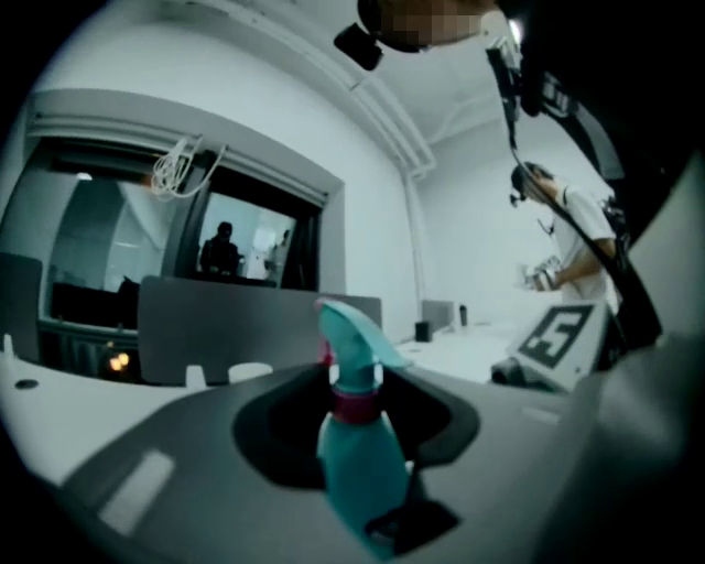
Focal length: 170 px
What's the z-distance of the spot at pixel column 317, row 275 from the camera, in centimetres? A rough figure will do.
104cm
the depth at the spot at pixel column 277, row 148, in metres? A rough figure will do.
0.67m
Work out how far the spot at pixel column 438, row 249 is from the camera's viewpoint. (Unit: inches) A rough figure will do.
75in
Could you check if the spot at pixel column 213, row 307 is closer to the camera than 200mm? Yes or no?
No
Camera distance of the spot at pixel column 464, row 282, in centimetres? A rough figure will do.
167cm
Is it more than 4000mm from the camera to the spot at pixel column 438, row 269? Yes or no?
No
